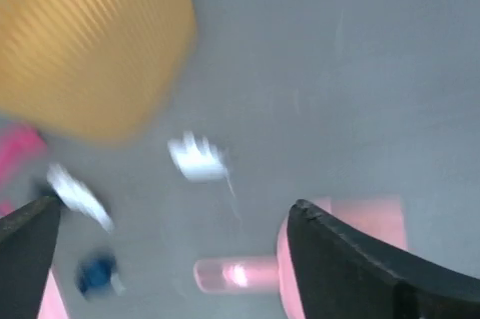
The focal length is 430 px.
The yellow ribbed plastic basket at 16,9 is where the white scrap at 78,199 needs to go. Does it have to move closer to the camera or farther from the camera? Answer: Closer.
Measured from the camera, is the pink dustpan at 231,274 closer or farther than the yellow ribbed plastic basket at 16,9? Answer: Farther.
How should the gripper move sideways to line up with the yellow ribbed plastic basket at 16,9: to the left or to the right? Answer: Left.
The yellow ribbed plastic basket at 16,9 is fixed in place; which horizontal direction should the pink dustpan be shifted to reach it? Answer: Left.
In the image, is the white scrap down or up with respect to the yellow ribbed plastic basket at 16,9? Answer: Down.
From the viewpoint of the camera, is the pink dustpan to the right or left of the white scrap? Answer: Right.
